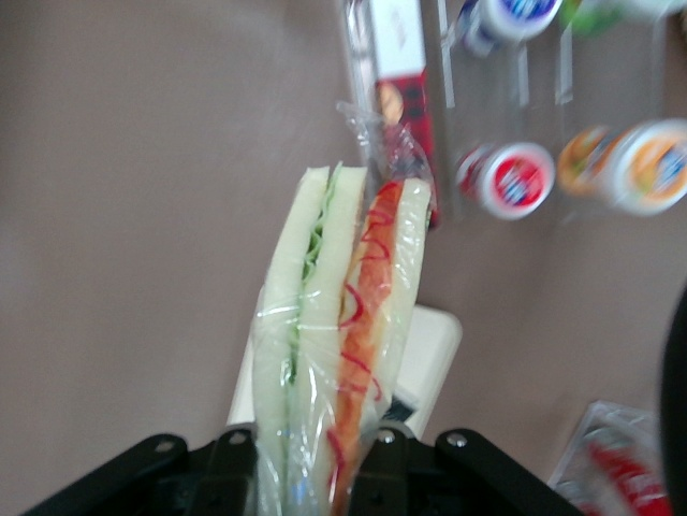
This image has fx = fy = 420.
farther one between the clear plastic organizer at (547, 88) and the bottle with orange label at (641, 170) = The clear plastic organizer
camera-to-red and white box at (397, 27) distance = 35 centimetres
